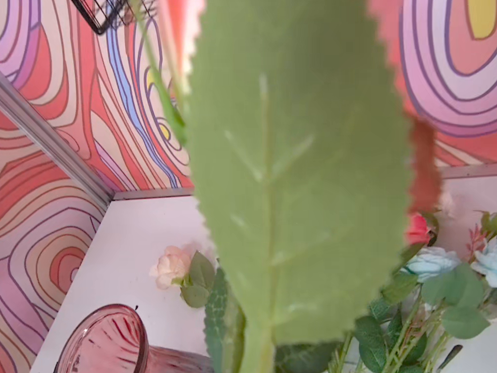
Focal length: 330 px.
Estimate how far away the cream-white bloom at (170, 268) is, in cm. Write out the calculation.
True size ≈ 7.0 cm
Edge pixels: (157, 286), (184, 251)
Size in pixels = √((184 - 157)² + (286 - 251)²) = 44 px
Depth = focal length · true size / size in pixels = 330 · 7.0 / 44 = 52.5 cm
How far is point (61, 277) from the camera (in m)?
0.753
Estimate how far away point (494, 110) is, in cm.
43.5
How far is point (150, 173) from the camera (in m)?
0.746
